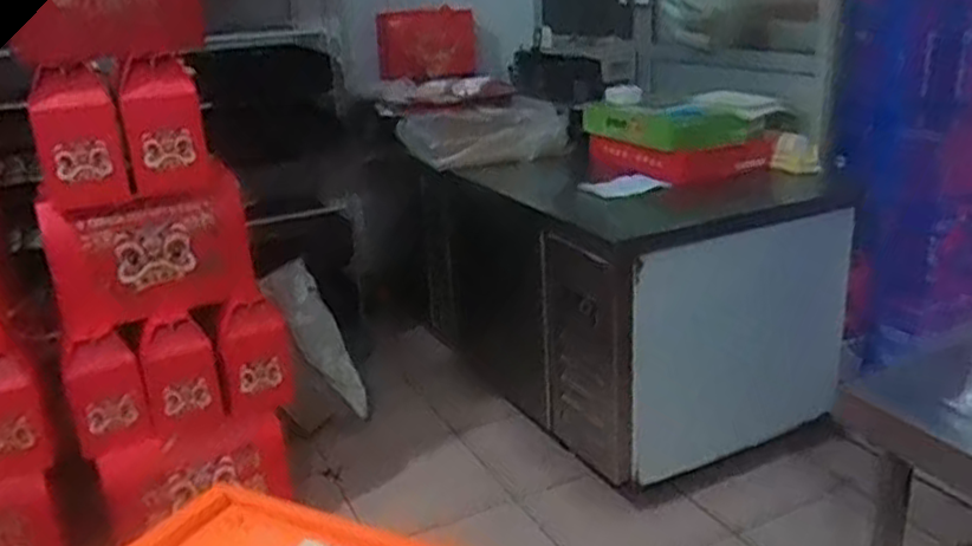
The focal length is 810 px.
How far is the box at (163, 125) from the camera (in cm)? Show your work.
Endpoints: (148, 57), (172, 194)
True size ≈ 29.0 cm
Size in pixels = sqrt((172 - 148)^2 + (194 - 57)^2) = 139 px
Depth = focal length * true size / size in pixels = 810 * 29.0 / 139 = 169.0 cm
